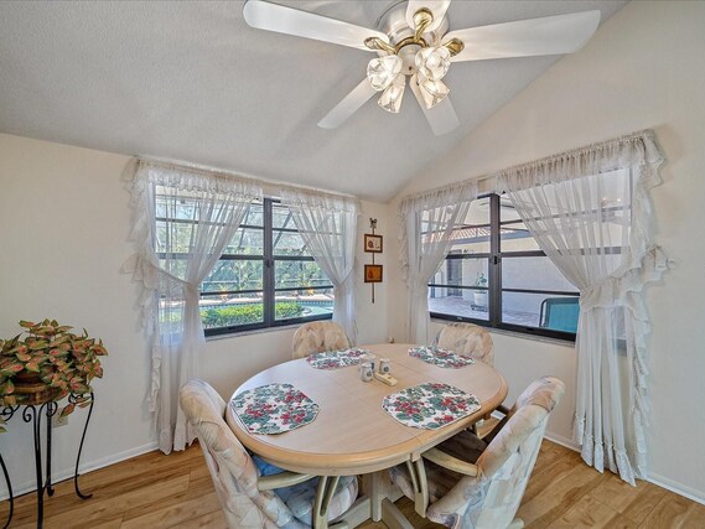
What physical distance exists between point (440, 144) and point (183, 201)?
238 centimetres

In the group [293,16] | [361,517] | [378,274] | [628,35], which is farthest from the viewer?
[378,274]

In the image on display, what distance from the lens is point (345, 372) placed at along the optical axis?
180cm

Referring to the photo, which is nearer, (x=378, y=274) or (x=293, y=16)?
(x=293, y=16)

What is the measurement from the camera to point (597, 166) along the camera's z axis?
200 cm

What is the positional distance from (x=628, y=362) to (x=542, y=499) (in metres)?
1.03

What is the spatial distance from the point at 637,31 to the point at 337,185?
2467 mm

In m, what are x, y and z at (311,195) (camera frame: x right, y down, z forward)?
(-0.42, -0.71, 3.04)

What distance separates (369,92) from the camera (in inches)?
57.5

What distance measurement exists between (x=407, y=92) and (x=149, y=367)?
9.38 ft

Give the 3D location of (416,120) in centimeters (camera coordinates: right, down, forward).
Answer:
(57, -126, 257)

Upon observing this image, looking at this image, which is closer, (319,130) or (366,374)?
(366,374)

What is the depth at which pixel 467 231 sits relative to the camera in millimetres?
2983

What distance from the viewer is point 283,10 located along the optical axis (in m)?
1.05

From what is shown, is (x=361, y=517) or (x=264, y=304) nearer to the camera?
(x=361, y=517)

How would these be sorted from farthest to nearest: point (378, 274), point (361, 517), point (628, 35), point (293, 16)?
point (378, 274) → point (628, 35) → point (361, 517) → point (293, 16)

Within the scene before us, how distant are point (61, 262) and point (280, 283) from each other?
5.20 feet

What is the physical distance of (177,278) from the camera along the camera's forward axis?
90.8 inches

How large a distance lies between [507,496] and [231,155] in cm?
268

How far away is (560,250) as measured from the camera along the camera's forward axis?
2184 mm

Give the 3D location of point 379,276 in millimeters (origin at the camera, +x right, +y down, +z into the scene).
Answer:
(348, 157, 3696)

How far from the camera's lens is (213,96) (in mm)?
1920

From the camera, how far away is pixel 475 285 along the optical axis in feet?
9.77
